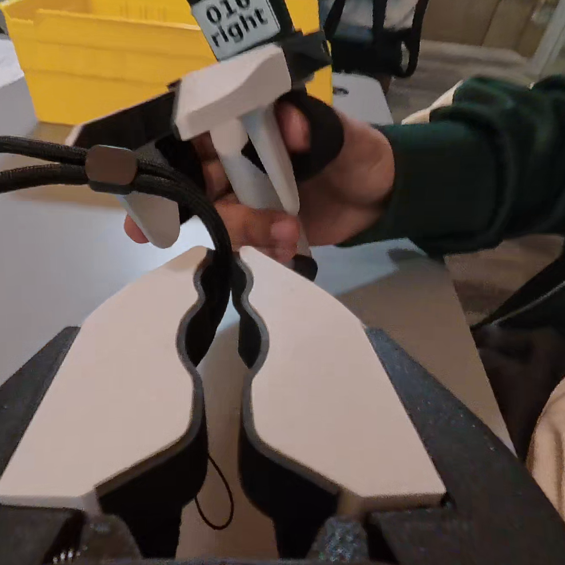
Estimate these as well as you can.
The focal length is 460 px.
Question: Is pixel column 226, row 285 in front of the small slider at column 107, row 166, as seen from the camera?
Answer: no

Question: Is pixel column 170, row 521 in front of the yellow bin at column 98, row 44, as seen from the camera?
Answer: yes

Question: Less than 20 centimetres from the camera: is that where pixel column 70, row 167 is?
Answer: yes

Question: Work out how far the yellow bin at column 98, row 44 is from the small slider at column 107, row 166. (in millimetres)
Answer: around 341 millimetres

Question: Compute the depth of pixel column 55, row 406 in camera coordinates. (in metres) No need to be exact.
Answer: around 0.07 metres

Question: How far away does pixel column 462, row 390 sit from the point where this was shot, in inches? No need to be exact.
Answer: around 10 inches

